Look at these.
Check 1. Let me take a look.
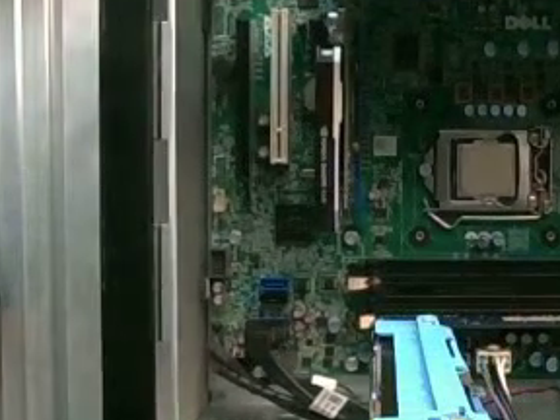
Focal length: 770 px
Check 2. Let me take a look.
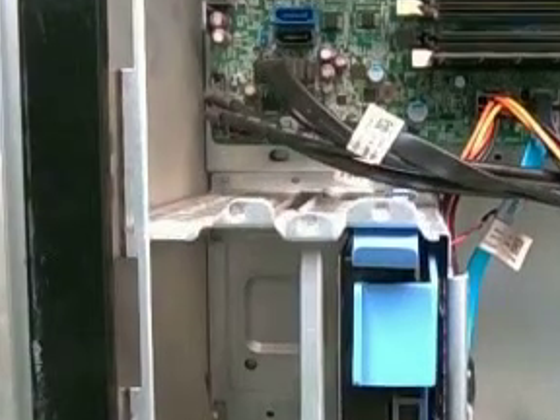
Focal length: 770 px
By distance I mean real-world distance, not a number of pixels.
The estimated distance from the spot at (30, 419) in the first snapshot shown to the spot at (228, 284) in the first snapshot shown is 15.1 centimeters.
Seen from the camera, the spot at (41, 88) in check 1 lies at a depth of 47.5 centimeters.
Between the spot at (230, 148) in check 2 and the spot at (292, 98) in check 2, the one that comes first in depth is the spot at (292, 98) in check 2.
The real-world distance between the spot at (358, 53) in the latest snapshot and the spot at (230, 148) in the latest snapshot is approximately 7.0 centimeters.
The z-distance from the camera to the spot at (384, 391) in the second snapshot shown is 19.7 centimeters.
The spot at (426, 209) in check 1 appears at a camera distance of 42.9 centimeters.
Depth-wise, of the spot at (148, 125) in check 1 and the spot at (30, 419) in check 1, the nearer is the spot at (148, 125) in check 1.
